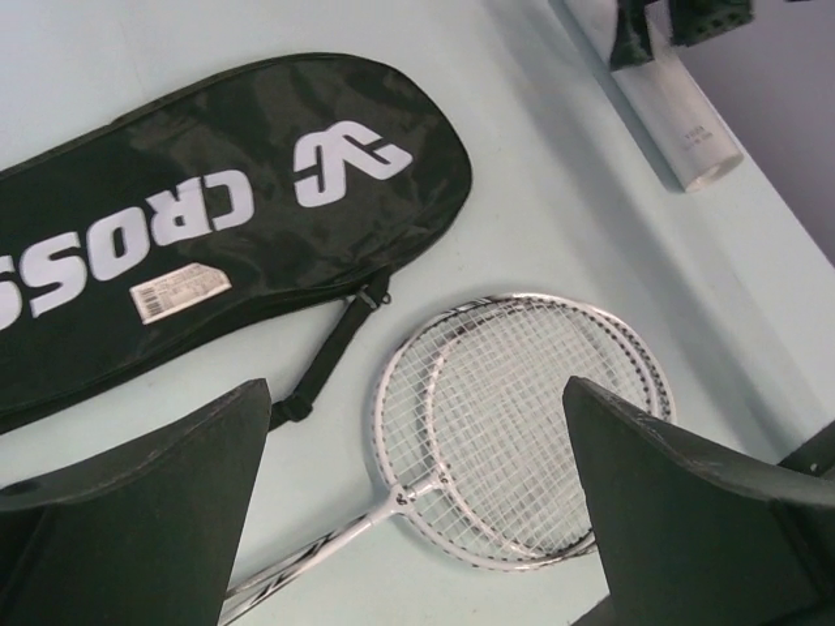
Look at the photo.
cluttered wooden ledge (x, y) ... Cluttered wooden ledge not found.
